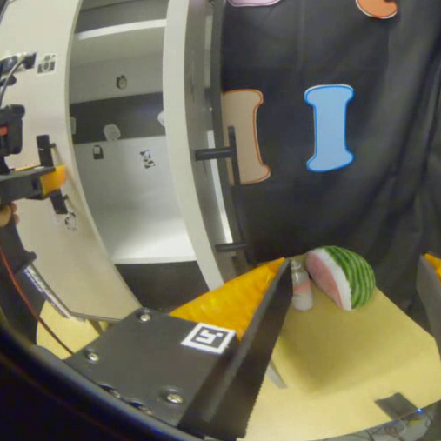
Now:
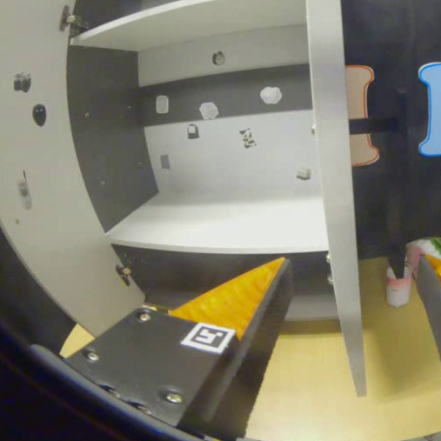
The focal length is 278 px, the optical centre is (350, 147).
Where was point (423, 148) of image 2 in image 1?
[310, 164]
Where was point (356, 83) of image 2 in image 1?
[244, 106]
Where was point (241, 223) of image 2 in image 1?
[145, 239]
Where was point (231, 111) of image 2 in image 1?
[132, 133]
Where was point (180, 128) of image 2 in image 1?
[87, 148]
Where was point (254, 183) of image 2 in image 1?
[155, 201]
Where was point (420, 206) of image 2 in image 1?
[313, 218]
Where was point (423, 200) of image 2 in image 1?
[315, 213]
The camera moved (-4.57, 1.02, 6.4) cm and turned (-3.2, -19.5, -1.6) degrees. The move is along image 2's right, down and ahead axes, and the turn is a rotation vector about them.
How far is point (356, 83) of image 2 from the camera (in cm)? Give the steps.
Same point in image 1: (244, 106)
Lens distortion: too large to triangulate
Depth ~ 73.0 cm
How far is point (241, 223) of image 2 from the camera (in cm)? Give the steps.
Same point in image 1: (145, 239)
Lens distortion: too large to triangulate
Depth ~ 49.6 cm
